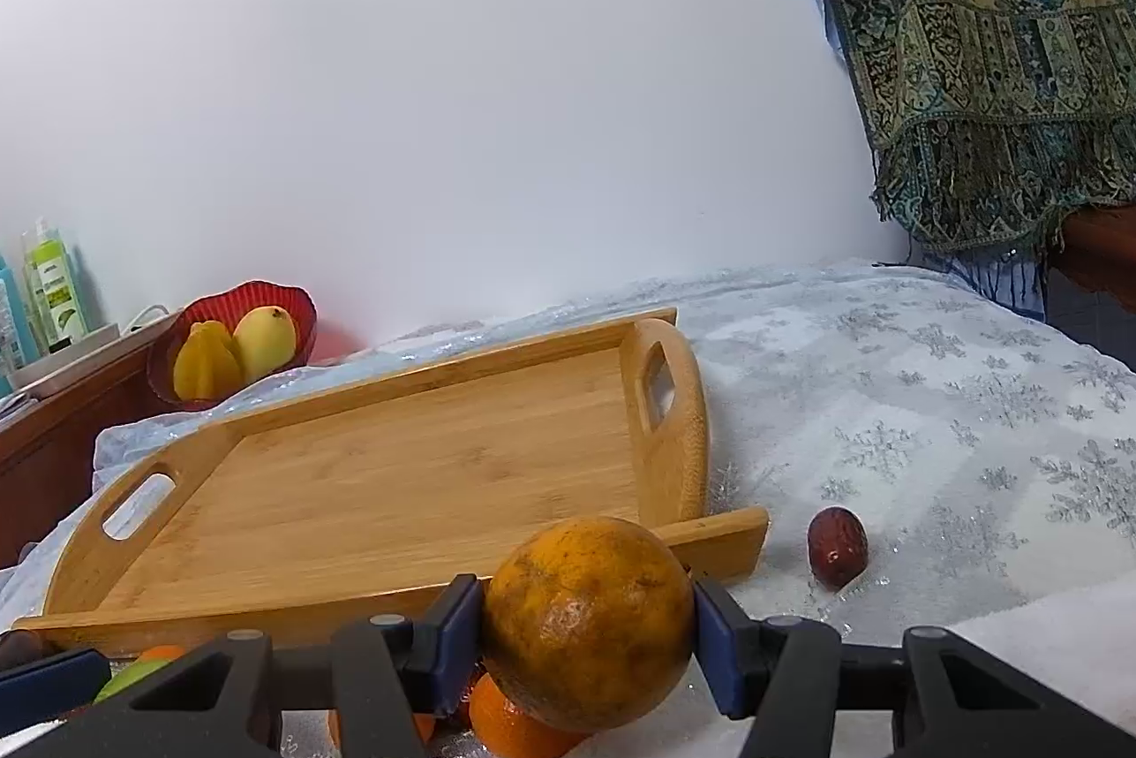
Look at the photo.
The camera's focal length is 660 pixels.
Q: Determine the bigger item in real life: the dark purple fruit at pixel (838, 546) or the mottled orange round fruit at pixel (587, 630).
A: The mottled orange round fruit
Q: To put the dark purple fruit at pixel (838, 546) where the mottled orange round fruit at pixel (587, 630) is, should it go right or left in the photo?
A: Left
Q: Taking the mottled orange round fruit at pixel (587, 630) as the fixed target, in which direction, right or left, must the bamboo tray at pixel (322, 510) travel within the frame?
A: Right
